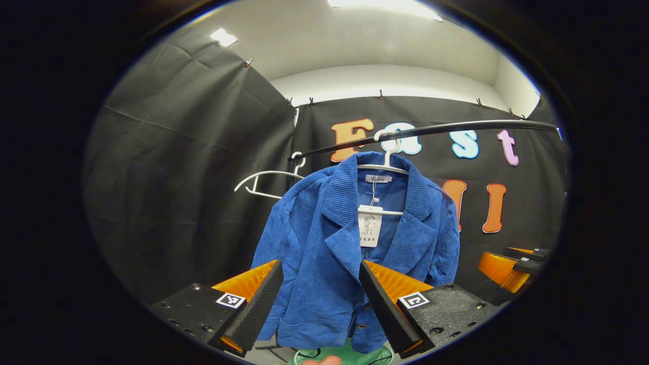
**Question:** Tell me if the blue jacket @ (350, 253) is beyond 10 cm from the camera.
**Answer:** Yes.

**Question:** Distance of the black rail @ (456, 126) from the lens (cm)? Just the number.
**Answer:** 20.6

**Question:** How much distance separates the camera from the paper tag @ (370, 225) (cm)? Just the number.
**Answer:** 29.4

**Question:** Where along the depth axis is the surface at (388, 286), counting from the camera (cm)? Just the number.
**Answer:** 9.0

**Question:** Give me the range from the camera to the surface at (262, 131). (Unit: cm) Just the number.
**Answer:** 90.6

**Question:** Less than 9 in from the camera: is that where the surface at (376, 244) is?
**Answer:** No.

